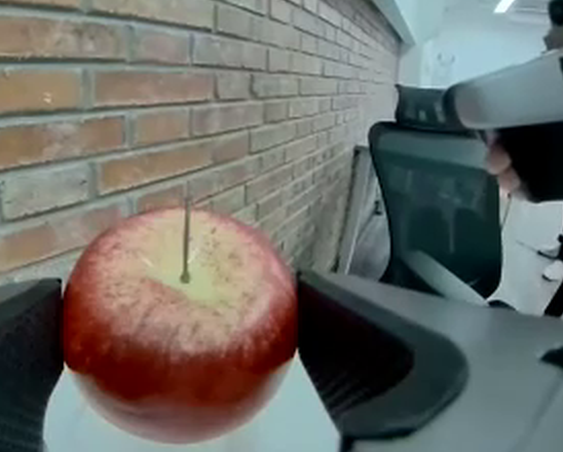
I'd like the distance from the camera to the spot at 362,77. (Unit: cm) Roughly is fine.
Somewhere near 141 centimeters.

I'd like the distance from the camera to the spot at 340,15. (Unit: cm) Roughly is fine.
That's 95 centimeters.

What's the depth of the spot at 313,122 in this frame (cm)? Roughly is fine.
Close to 94 centimeters.

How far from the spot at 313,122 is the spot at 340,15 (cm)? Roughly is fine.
Best guess: 43 centimeters.

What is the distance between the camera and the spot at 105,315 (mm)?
It's about 68 millimeters away.

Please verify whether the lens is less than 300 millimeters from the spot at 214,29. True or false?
False

